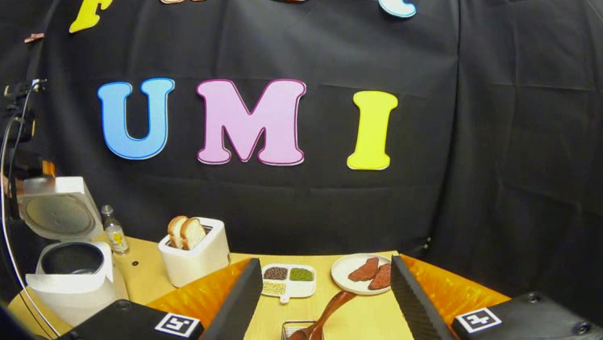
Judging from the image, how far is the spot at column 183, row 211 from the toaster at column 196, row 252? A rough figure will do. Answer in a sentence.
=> The vector from the spot at column 183, row 211 to the toaster at column 196, row 252 has a length of 347 millimetres.
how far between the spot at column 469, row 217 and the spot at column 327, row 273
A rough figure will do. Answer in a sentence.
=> A string stretched from the spot at column 469, row 217 to the spot at column 327, row 273 would measure 598 millimetres.
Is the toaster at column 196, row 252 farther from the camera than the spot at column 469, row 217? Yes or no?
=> No.
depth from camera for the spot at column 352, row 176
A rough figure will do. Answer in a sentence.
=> The estimated depth of the spot at column 352, row 176 from the camera is 909 millimetres.
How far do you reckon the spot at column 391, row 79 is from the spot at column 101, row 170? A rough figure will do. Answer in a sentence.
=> The segment joining the spot at column 391, row 79 and the spot at column 101, row 170 has a length of 1175 millimetres.
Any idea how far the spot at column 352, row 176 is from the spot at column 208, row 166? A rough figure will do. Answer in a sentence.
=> The 3D distance between the spot at column 352, row 176 and the spot at column 208, row 166 comes to 503 millimetres.
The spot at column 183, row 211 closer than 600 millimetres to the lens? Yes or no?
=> No.
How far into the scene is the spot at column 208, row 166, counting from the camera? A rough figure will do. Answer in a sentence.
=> The estimated depth of the spot at column 208, row 166 from the camera is 851 millimetres.
